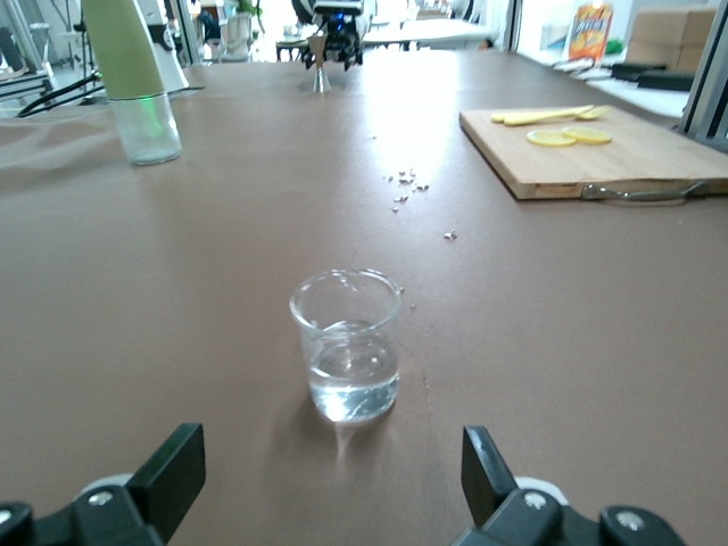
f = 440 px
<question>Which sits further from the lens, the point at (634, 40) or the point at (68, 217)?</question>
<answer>Of the point at (68, 217) and the point at (634, 40), the one farther from the camera is the point at (634, 40).</answer>
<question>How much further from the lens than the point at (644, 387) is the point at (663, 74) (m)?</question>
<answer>The distance from the camera to the point at (663, 74) exceeds that to the point at (644, 387) by 0.668 meters.</answer>
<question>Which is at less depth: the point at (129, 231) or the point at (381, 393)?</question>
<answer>Checking the point at (129, 231) against the point at (381, 393), the one with less depth is the point at (381, 393).</answer>
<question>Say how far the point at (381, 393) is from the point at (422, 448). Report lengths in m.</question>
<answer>The 3D distance between the point at (381, 393) and the point at (422, 448) comes to 0.031 meters.</answer>
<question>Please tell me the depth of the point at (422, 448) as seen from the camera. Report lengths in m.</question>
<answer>The depth at the point at (422, 448) is 0.196 meters.</answer>
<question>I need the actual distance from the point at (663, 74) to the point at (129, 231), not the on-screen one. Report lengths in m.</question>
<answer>Straight-line distance, the point at (663, 74) to the point at (129, 231): 1.025 meters.</answer>
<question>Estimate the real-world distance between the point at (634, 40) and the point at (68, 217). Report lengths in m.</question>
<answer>The distance of the point at (634, 40) from the point at (68, 217) is about 1.347 meters.</answer>
